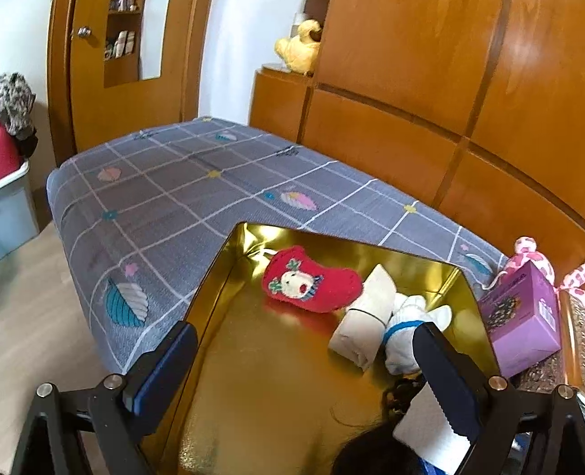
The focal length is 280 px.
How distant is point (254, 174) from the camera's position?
0.51m

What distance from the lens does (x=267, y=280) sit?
0.868ft

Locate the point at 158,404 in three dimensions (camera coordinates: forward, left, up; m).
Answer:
(0.071, 0.045, -0.054)

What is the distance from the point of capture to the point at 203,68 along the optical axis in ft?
5.10

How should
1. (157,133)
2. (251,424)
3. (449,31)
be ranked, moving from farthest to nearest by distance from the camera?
(157,133) > (449,31) > (251,424)

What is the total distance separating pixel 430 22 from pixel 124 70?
2.36 meters

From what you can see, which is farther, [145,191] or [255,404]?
[145,191]

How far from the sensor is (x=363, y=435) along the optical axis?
0.589 ft

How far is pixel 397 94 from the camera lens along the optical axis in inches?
19.69

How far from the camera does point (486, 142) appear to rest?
0.42 m

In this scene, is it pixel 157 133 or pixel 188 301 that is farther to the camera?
pixel 157 133

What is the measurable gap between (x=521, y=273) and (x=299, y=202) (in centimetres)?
34.9

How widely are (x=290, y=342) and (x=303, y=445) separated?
99mm

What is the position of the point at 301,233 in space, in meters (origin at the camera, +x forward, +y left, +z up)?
(0.307, -0.010, 0.004)

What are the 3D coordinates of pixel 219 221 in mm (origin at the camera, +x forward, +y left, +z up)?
(383, 103, 23)

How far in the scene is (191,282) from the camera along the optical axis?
0.29 metres

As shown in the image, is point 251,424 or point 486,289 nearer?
point 251,424

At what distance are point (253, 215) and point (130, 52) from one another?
7.769 feet

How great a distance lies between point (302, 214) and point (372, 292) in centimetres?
19.5

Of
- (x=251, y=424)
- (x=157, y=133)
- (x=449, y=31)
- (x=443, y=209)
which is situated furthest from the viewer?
(x=157, y=133)

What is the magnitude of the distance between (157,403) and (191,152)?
0.57 meters

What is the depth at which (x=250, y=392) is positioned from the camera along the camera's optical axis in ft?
0.66

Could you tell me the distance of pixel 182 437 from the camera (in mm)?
159
